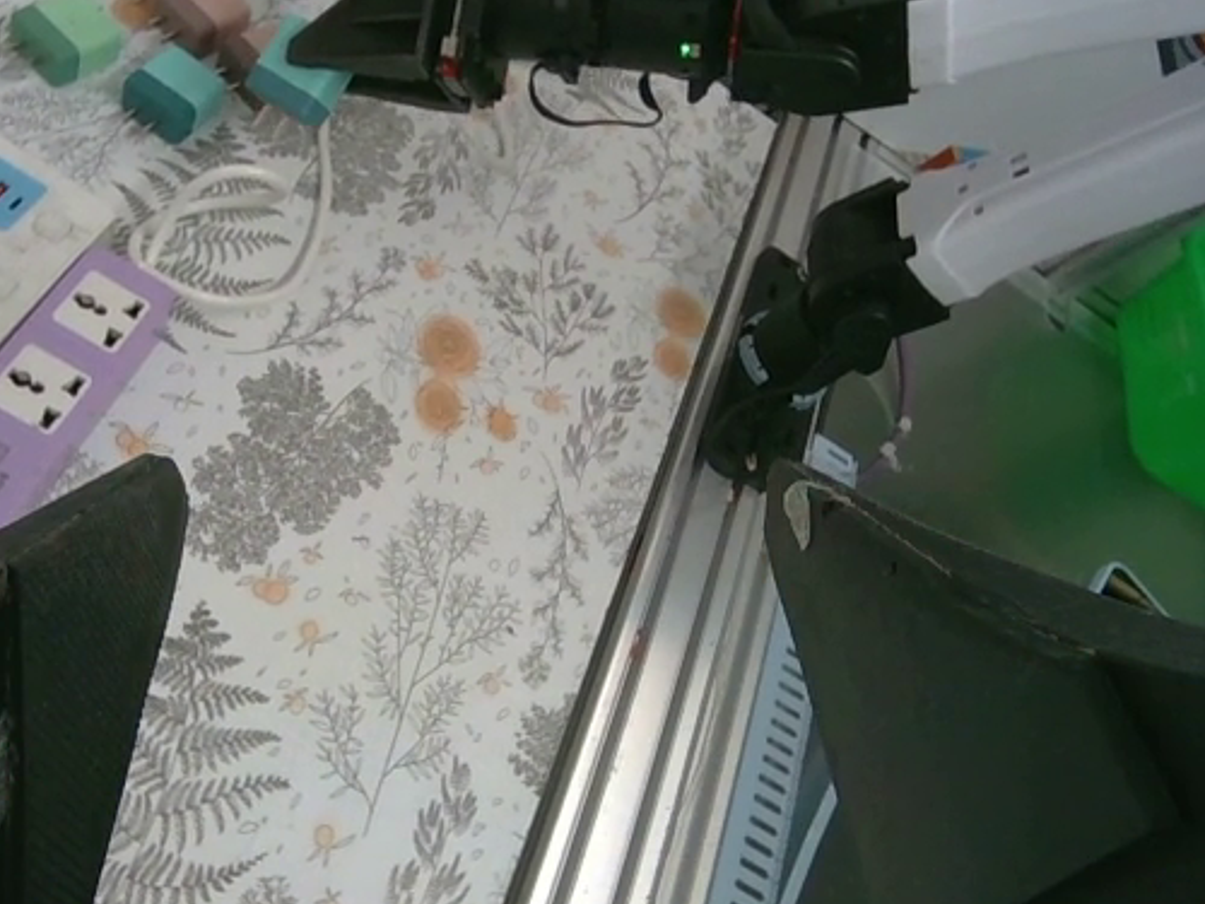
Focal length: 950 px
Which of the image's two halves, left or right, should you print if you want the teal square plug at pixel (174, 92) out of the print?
right
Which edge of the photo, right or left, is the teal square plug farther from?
right
